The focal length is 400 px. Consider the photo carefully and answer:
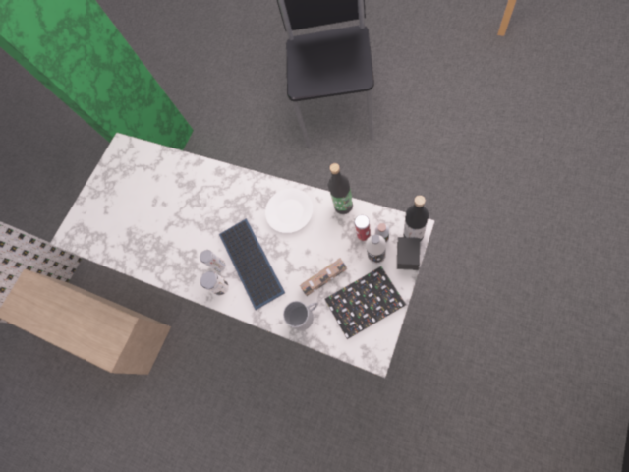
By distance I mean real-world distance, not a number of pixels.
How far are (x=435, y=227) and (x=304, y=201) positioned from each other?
859mm

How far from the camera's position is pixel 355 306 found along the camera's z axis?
1416 mm

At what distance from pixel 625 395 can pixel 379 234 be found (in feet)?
4.38

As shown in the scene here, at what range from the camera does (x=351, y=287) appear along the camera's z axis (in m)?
1.44

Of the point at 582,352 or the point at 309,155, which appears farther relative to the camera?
the point at 309,155

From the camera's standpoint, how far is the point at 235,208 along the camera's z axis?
165.2 centimetres

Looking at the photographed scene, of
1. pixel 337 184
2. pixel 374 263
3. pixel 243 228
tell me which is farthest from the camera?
pixel 243 228

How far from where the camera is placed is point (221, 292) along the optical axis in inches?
58.93

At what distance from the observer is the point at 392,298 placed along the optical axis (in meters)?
1.40

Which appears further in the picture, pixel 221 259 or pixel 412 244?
pixel 221 259

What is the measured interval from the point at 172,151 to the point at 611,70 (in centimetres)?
244.7

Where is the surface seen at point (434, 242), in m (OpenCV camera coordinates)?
(0.632, 0.034, 2.078)

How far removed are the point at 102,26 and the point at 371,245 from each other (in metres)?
1.58

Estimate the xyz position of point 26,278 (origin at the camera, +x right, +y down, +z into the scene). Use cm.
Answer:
(-149.4, 22.1, 205.1)

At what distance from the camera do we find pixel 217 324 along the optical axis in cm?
212.1

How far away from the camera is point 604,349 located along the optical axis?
1.78 meters

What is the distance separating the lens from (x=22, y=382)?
86.34 inches

